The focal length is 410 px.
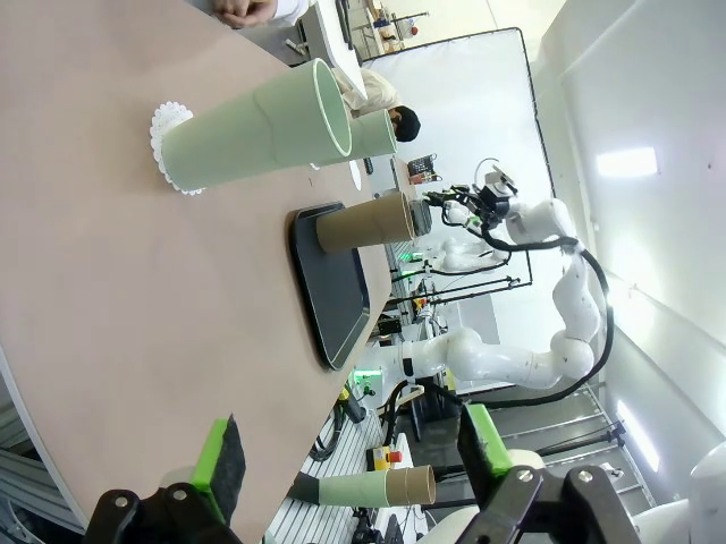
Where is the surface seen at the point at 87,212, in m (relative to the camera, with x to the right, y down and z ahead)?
(-0.183, -0.047, 0.239)

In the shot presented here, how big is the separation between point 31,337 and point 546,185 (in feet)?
12.778

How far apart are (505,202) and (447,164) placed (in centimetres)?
257.6

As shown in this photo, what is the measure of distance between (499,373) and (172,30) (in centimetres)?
107.6

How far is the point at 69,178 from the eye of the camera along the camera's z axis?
0.732 feet

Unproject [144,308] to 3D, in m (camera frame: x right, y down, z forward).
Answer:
(-0.159, 0.021, 0.282)

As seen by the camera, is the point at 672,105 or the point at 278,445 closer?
the point at 278,445

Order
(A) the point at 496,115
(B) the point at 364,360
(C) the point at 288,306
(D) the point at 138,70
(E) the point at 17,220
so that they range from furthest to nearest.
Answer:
(A) the point at 496,115 > (B) the point at 364,360 > (C) the point at 288,306 > (D) the point at 138,70 > (E) the point at 17,220

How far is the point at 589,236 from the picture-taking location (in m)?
3.811

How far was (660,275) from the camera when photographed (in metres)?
2.689

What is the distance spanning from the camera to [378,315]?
1.084m

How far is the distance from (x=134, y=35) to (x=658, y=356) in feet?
12.833

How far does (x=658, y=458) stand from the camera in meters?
2.855

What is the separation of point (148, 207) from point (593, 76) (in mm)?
3905

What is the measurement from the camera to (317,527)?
2.545 feet

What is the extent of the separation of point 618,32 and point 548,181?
154.9cm

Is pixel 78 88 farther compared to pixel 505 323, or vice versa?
pixel 505 323

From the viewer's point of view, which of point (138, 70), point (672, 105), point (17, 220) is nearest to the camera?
point (17, 220)

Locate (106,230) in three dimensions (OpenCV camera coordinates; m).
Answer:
(-0.177, -0.036, 0.255)

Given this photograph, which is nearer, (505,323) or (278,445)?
(278,445)

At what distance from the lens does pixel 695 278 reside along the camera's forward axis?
223.9cm

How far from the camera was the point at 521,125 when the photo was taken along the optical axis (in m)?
3.281

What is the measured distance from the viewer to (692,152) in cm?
199.9
